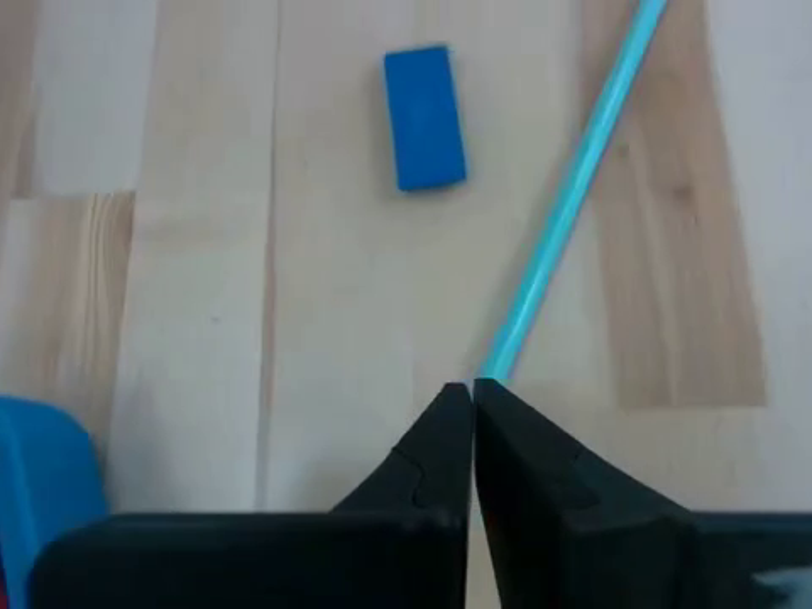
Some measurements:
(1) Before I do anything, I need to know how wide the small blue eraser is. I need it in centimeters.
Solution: 1.9 cm.
